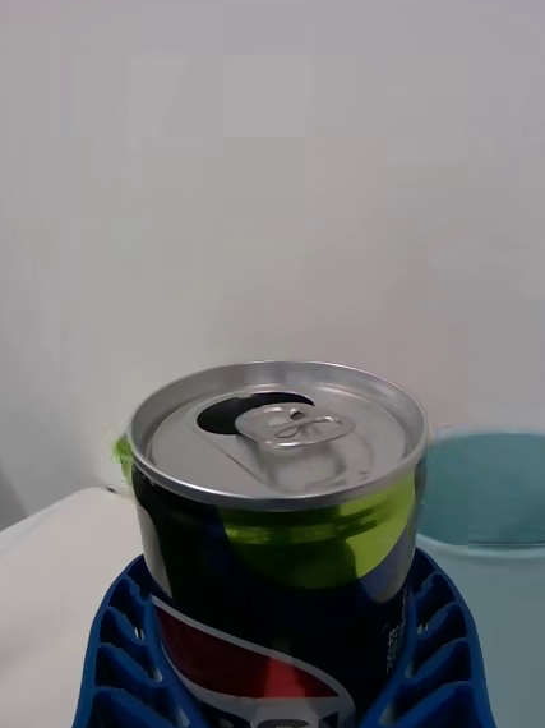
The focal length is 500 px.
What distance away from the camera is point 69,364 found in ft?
2.944

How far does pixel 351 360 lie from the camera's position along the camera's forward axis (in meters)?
0.490

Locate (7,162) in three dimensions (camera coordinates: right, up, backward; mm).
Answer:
(-414, 314, -795)

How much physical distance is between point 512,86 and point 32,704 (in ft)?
2.290

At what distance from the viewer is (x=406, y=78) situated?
1.241ft

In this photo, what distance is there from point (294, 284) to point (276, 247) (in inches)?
1.61

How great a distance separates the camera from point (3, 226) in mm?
886

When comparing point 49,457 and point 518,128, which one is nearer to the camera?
point 518,128

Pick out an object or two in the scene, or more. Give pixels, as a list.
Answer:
- pull-tab [292,427]

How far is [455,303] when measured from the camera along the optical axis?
1.331ft

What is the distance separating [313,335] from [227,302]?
0.395 ft

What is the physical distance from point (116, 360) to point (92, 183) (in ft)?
0.851

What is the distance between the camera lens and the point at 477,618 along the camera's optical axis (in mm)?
276

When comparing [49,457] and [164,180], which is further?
[49,457]

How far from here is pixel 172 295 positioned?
63.8cm

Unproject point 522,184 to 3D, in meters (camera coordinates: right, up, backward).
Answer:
(0.174, 0.125, -0.350)

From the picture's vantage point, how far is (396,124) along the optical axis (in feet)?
1.292

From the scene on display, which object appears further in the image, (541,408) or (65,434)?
(65,434)
